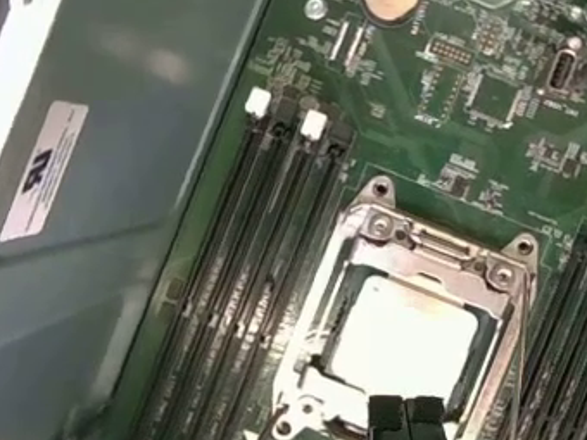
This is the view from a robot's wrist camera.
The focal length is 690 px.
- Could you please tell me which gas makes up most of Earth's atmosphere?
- Nitrogen
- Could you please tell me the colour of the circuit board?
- The circuit board is green.
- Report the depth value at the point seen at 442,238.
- 0.239 meters
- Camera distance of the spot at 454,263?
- 0.238 meters
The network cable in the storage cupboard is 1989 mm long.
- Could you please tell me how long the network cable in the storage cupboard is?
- 1989 mm
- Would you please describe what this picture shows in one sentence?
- The picture shows the inside of a computer, with a processor held in a metal socket frame, long memory slots beside it and a grey metal panel on the left.
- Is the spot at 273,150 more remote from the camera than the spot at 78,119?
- Yep
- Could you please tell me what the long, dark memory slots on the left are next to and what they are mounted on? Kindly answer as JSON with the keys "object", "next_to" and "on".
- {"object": "memory slots", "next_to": "processor socket", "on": "circuit board"}
